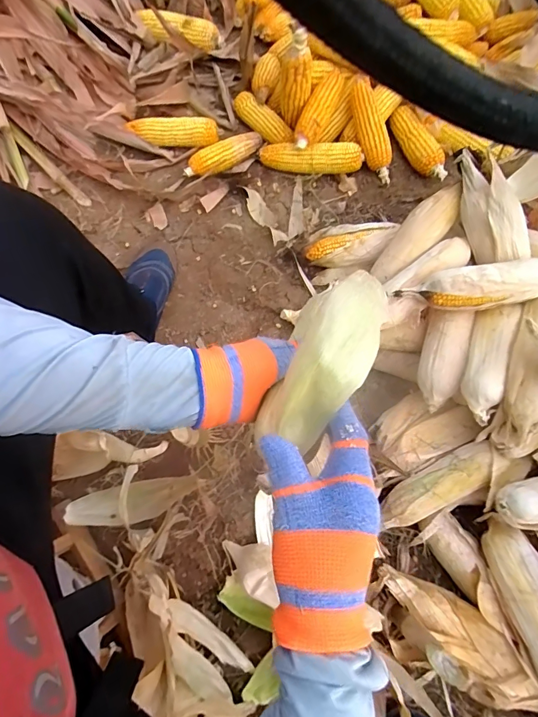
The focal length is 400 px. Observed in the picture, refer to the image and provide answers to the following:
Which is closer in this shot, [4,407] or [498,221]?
[4,407]

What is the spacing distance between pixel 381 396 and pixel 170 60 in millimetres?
822

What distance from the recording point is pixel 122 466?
651 mm

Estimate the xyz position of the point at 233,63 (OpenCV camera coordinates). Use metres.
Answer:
(-0.080, -0.659, 0.889)

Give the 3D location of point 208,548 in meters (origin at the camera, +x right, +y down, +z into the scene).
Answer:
(-0.089, 0.282, 0.589)

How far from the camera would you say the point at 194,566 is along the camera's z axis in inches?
22.92

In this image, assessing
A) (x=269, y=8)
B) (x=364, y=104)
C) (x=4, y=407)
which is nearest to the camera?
(x=4, y=407)

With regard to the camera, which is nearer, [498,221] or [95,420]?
[95,420]

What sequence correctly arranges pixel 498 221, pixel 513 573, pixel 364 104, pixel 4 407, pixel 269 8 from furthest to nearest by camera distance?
pixel 269 8
pixel 364 104
pixel 498 221
pixel 513 573
pixel 4 407

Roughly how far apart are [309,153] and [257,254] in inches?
8.89

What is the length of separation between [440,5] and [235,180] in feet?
1.78

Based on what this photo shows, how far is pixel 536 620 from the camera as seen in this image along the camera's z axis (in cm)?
50.8

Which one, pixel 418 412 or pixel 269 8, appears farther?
pixel 269 8

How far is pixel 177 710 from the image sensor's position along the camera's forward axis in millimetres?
491

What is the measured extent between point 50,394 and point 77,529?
425mm

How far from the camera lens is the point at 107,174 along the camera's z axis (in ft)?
2.72

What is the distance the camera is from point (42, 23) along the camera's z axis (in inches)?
32.04

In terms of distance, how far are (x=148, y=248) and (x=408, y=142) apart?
0.56m

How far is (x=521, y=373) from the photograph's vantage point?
1.788ft

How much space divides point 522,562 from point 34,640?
58.0 cm

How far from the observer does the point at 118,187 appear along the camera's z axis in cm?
82.9

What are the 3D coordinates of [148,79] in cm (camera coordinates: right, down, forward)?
(-25.7, -59.5, 84.9)

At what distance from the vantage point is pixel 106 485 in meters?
0.63
